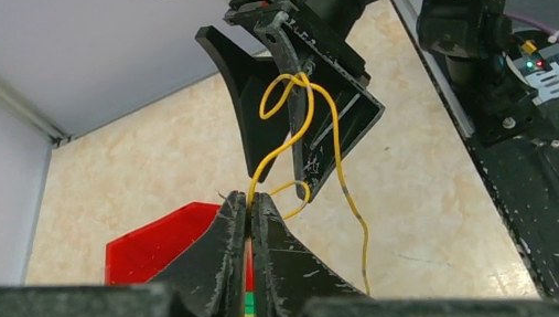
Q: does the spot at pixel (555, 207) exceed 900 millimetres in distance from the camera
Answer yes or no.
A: No
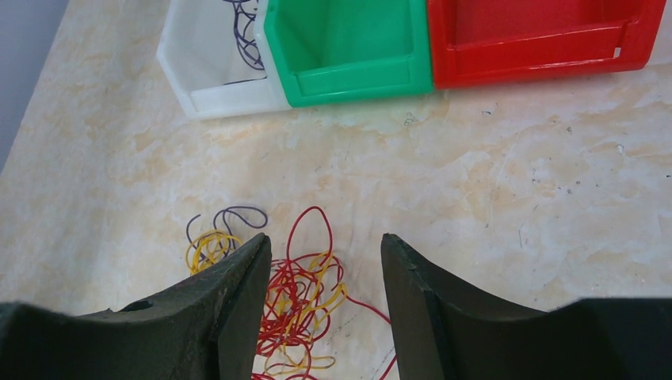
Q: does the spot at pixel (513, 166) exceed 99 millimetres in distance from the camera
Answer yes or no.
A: Yes
